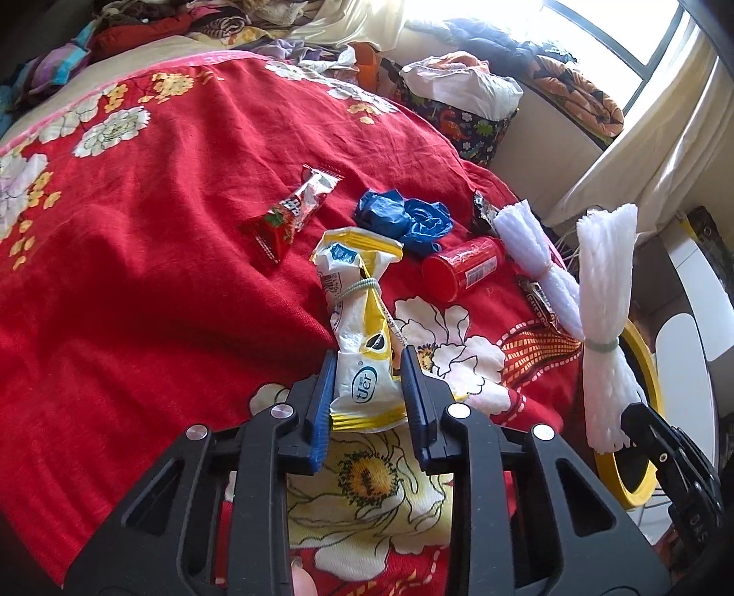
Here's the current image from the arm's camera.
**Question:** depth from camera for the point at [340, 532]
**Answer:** Approx. 9.5 cm.

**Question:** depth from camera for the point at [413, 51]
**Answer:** Approx. 113.5 cm.

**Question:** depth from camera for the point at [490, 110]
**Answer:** Approx. 83.2 cm.

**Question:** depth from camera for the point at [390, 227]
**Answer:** Approx. 18.5 cm.

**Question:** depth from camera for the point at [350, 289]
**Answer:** Approx. 13.3 cm.

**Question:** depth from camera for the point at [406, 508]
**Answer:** Approx. 10.2 cm.

